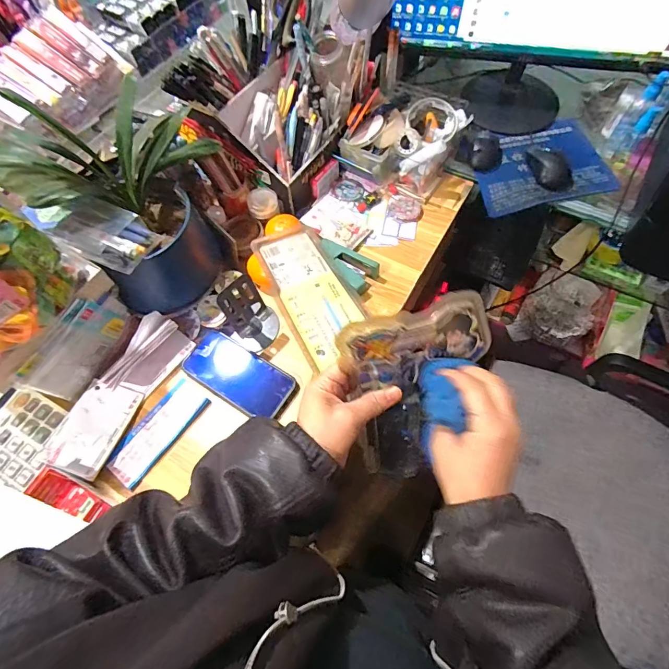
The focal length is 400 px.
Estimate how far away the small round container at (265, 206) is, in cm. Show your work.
Edge pixels: (263, 187), (263, 221)
True size parallel to the image plane ≈ 5.9 cm
Apparent size = 221 - 187 = 34 px
Depth = focal length · true size / apparent size = 400 · 5.9 / 34 = 69.4 cm
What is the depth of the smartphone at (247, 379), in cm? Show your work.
Edge pixels: (194, 348), (286, 406)
True size parallel to the image plane ≈ 15.8 cm
Apparent size = √((286 - 194)² + (406 - 348)²) = 109 px
Depth = focal length · true size / apparent size = 400 · 15.8 / 109 = 58.0 cm
